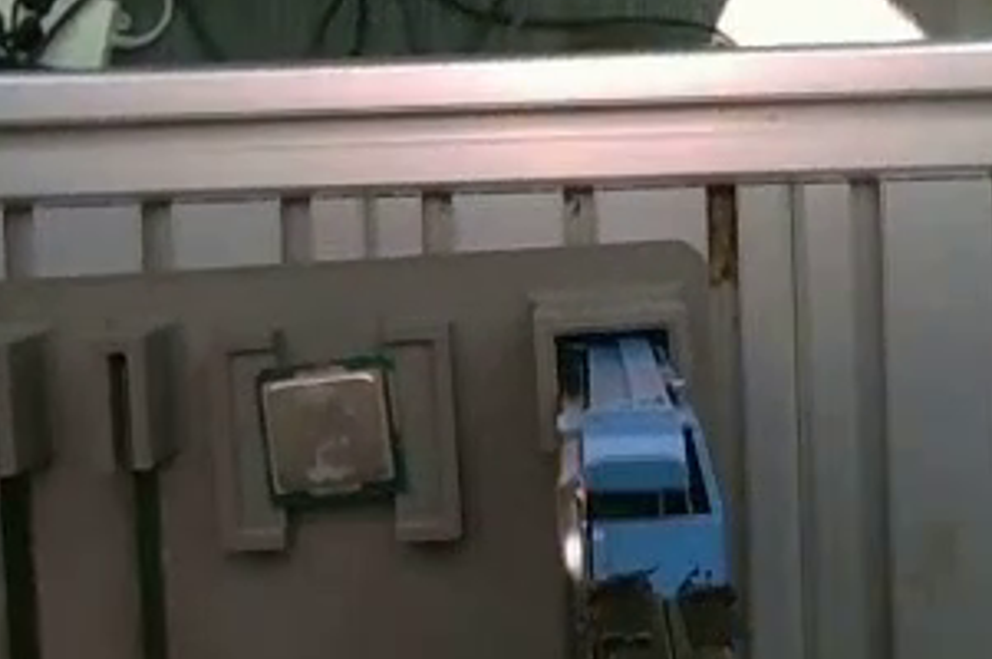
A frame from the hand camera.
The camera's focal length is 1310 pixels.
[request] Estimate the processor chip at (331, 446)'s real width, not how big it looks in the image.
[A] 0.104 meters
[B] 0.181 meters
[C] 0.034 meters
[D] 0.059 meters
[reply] C
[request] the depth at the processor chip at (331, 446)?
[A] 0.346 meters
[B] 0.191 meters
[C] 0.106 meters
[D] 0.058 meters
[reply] A
